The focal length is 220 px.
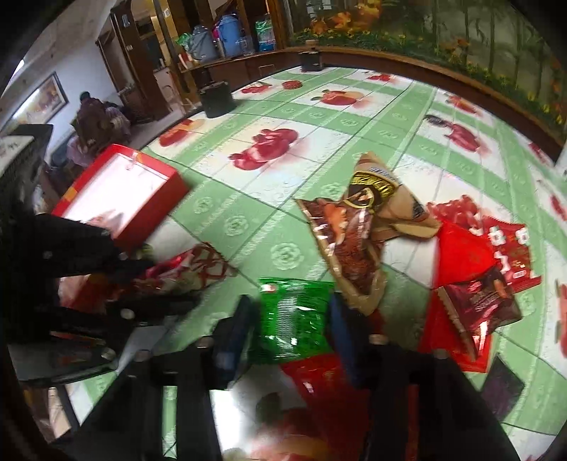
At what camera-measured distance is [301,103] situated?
0.963 ft

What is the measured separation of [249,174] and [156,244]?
0.11m

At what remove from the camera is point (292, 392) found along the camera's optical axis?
4.01 inches

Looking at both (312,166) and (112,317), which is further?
(312,166)

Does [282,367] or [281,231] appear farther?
[281,231]

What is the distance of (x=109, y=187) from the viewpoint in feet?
0.80

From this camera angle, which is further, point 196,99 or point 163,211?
point 196,99

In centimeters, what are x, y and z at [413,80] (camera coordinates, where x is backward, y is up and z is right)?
(-35.0, 39.4, 29.9)

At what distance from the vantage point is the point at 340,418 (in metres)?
0.08

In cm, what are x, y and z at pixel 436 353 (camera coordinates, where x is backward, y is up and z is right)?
(-6.4, -4.4, 5.9)

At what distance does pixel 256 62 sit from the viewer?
1.03m

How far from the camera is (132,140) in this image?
98.98 inches

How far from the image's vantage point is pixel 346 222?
0.375ft

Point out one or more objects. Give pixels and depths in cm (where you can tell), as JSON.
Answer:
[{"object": "tan bag", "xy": [386, 198], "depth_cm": 11.2}, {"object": "green snack packet", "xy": [292, 319], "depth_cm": 11.3}, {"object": "dark red packet", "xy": [478, 305]}, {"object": "black cup", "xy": [216, 99], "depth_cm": 29.3}, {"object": "brown bag", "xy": [355, 244], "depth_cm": 11.2}]

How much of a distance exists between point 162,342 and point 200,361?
3.50 inches

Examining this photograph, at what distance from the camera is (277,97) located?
325 mm

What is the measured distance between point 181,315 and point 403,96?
456 millimetres

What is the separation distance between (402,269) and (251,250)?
107mm
